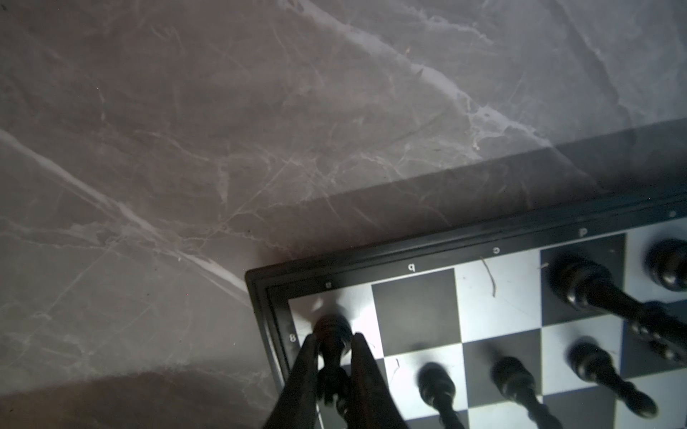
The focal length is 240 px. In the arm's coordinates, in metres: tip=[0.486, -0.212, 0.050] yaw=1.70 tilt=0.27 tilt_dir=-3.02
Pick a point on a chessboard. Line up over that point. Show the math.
Chessboard: pixel (416, 312)
Spot straight below the gripper: (333, 349)
Offset right in the image ≈ 0.037 m
Offset up in the image ≈ 0.007 m
Image right, in the arm's axes = (cos(yaw), sin(yaw)) = (cos(1.70), sin(1.70)) = (-0.129, 0.992)
Image up, in the arm's axes = (-sin(yaw), cos(yaw)) = (-0.992, -0.129)
Move = offset right × image right + offset up × image up = 0.037 × (-0.129, 0.992) + 0.007 × (-0.992, -0.129) = (-0.012, 0.036) m
New position = tip + move = (0.486, -0.212) + (-0.012, 0.036) = (0.474, -0.176) m
Distance to move = √((-0.012)² + 0.036²) = 0.038 m
Lined up before moving (within 0.02 m)? 0.038 ≥ 0.02, so no
